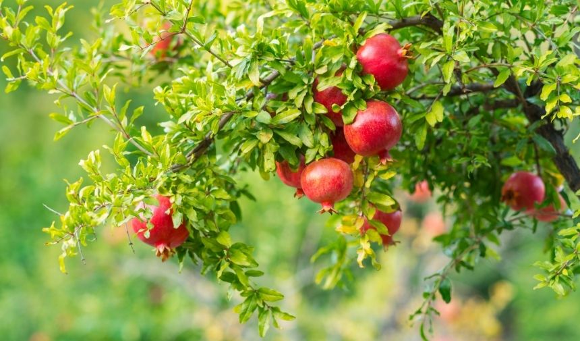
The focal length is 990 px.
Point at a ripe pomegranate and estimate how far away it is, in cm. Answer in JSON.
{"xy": [161, 229], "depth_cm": 149.8}
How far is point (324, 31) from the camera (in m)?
1.598
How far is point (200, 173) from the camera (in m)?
1.572
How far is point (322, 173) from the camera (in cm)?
146.6
